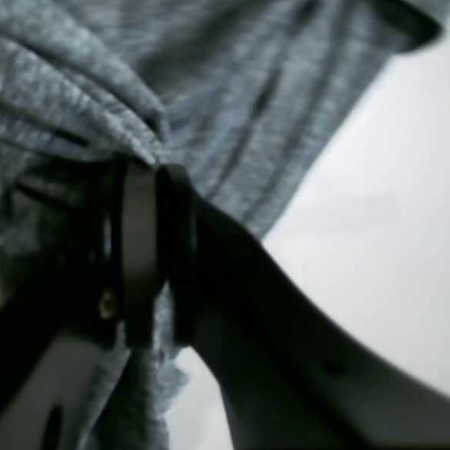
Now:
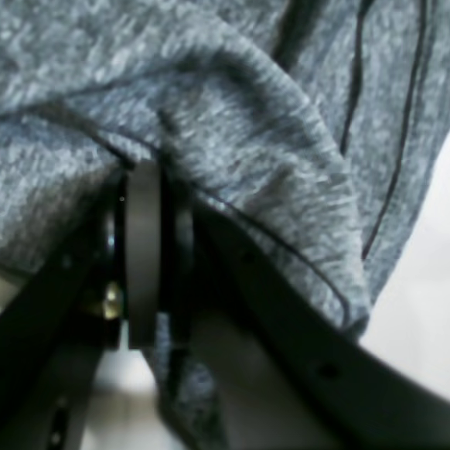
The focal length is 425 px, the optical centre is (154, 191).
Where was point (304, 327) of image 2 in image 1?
on the gripper
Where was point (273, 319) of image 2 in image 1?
on the gripper
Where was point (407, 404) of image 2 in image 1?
on the gripper
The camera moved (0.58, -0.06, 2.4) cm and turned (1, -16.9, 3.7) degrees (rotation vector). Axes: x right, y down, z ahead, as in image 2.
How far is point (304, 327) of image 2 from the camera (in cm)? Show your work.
Same point in image 1: it moves with the camera, so can't triangulate
Depth by eye ≈ 6.2 cm
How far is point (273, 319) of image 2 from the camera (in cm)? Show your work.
Same point in image 1: it moves with the camera, so can't triangulate
Depth by eye ≈ 6.3 cm
